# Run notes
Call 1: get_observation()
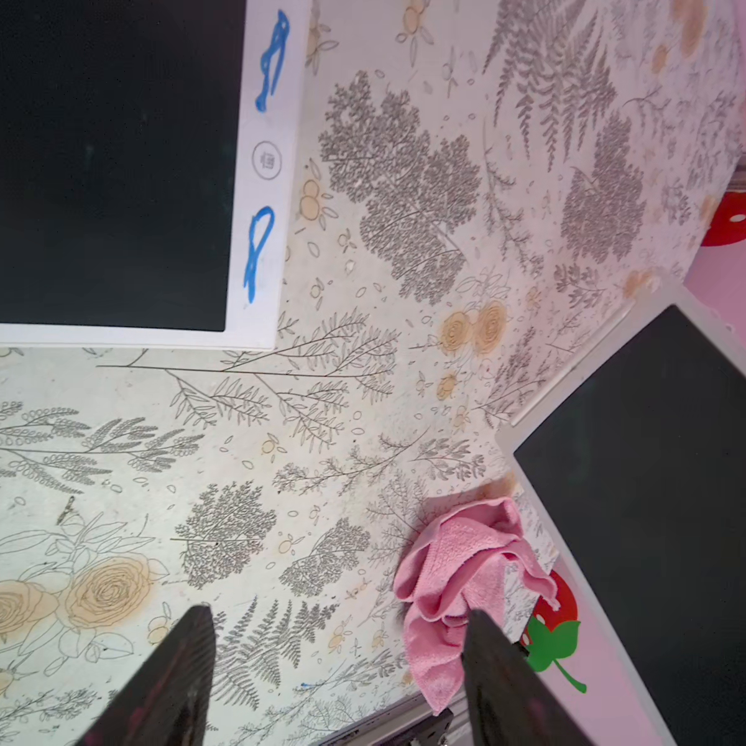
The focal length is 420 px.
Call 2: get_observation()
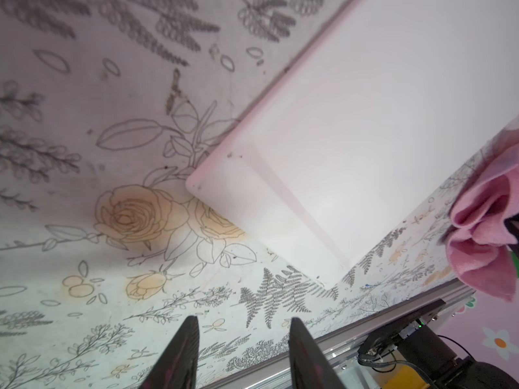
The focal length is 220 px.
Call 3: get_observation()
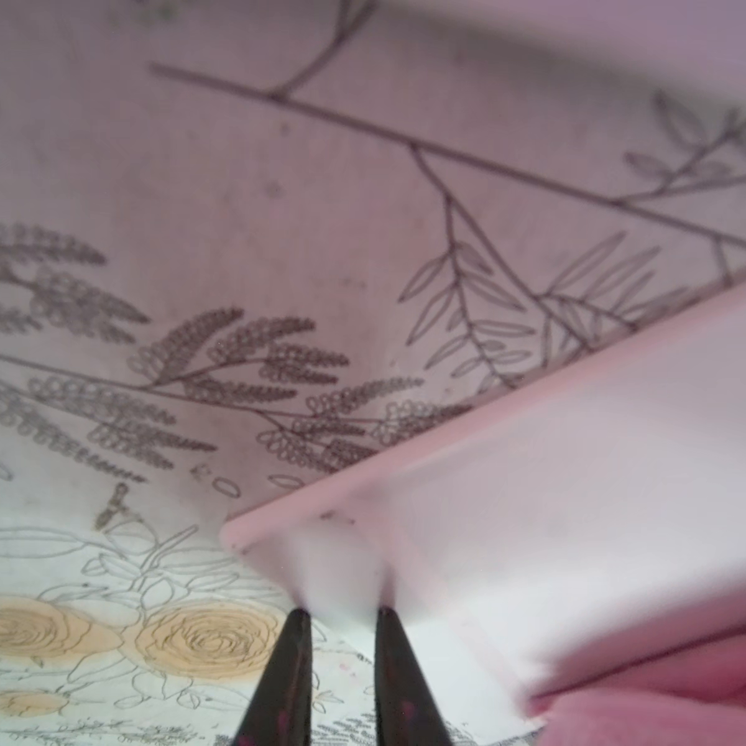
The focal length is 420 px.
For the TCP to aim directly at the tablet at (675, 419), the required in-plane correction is 5cm right and 5cm up.
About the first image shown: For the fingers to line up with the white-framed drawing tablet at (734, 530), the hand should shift 20cm right.
